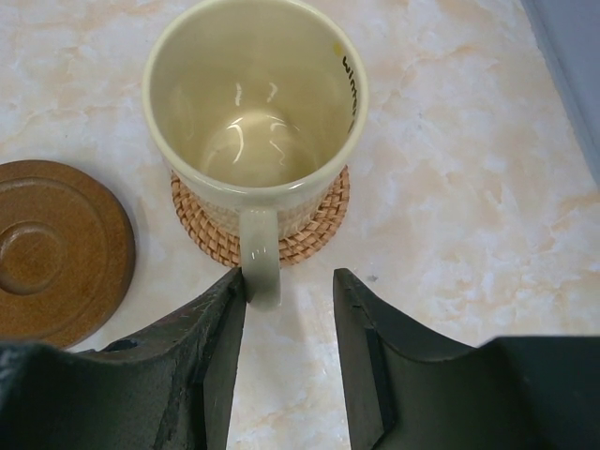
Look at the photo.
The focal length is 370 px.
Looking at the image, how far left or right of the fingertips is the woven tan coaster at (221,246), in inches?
Probably 1.6in left.

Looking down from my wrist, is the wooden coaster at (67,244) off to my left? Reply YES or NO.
YES

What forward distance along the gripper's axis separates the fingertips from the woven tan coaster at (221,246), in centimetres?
Still 4.9cm.

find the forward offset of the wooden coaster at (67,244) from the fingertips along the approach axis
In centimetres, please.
About 4.2cm.

